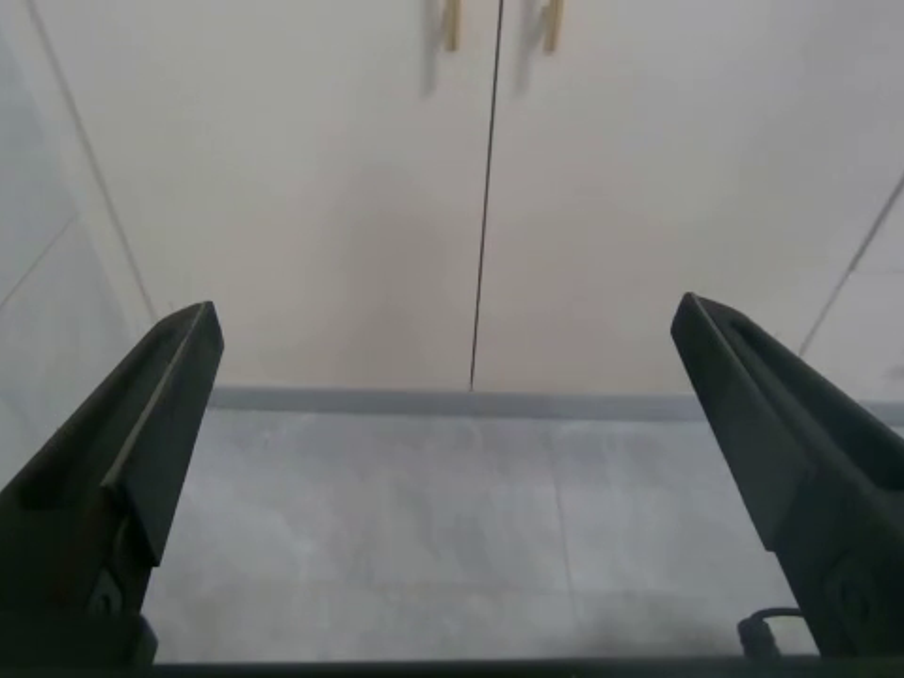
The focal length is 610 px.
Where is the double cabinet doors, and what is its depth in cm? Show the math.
Pixel: (370, 189)
Edge pixels: (110, 196), (887, 196)
Size in pixels = 887 - 110 = 777 px
Physical size ~ 83.1 cm
Distance = focal length * physical size / size in pixels = 610 * 83.1 / 777 = 65.2 cm
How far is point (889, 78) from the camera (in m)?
0.554
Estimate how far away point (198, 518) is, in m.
0.863
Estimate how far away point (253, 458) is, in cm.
93.6
